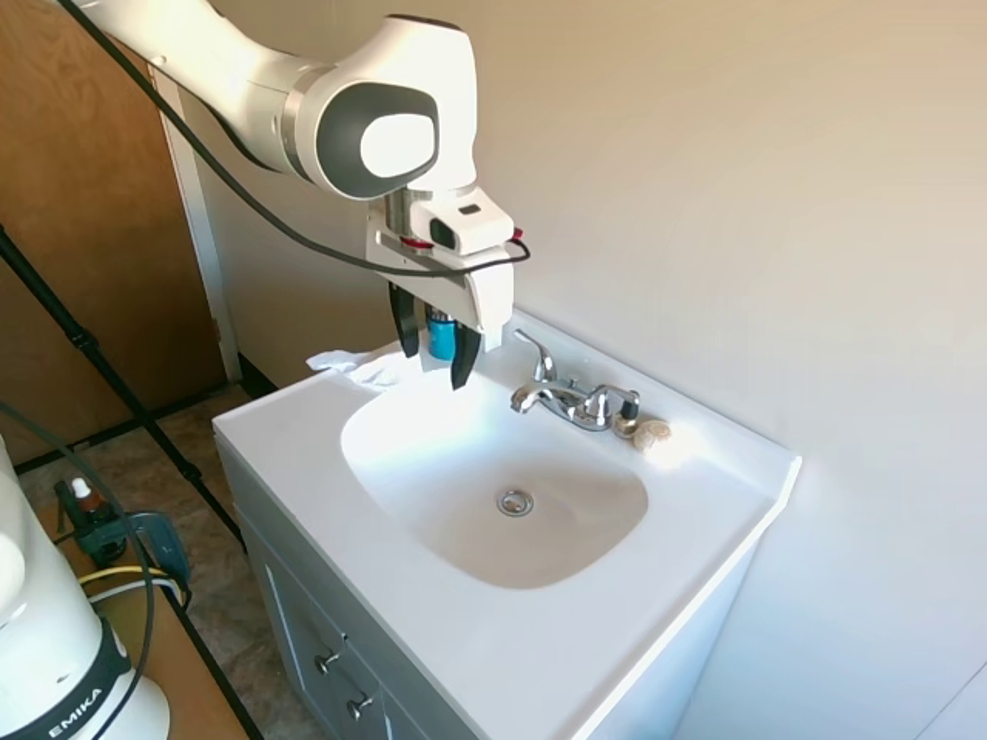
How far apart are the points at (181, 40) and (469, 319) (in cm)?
30.9
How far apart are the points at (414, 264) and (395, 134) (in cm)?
17.2
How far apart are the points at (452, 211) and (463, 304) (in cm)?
8.6
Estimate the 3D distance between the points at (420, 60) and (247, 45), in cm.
13.7
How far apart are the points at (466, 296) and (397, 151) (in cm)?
15.1
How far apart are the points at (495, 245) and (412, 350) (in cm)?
20.9
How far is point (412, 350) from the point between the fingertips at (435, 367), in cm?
4.0
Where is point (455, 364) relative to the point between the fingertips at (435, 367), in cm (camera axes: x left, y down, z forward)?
-2.6, -0.3, -5.3
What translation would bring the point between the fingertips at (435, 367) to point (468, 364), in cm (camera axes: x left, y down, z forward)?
-3.9, -0.3, -4.7
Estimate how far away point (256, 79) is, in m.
0.482
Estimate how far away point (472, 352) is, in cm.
63.6
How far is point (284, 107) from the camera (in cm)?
45.9
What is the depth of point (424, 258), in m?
0.600
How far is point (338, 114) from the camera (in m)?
0.431
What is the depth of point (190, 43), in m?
0.438
